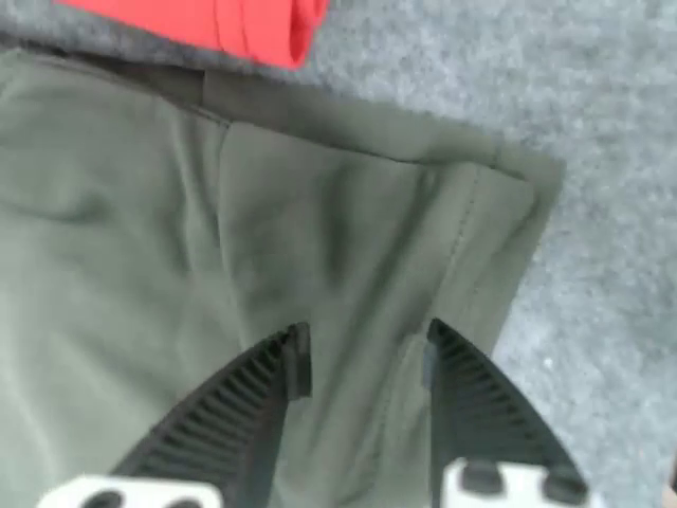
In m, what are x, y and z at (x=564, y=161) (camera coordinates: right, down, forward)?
(0.064, -0.026, 0.135)

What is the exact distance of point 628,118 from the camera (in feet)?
0.429

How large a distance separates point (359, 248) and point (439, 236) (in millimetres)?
23

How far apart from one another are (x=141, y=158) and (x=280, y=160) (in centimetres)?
3.9

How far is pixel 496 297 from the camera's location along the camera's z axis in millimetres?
143

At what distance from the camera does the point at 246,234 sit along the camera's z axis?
128 millimetres

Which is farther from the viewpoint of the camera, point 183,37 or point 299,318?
point 299,318

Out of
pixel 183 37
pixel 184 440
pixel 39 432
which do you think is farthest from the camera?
pixel 39 432

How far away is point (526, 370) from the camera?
0.150 m

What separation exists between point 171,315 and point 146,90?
0.066m

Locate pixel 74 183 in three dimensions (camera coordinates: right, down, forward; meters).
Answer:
(-0.074, -0.020, 0.135)

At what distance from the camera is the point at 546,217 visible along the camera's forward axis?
0.138 metres

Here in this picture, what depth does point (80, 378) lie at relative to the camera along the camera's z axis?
155 millimetres

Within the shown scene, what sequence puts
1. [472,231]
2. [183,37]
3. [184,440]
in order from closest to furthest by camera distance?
[184,440] < [183,37] < [472,231]

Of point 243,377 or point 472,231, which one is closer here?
point 243,377

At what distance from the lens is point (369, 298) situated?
0.451ft

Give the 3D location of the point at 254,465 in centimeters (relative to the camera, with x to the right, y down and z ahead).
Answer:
(-1.5, 3.9, 9.0)

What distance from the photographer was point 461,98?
134mm

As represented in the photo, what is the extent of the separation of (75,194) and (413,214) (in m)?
0.097

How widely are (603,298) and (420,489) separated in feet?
0.260

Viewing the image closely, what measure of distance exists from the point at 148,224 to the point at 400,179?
0.074 metres

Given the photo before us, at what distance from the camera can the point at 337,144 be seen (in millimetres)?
140

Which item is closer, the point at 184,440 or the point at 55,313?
the point at 184,440
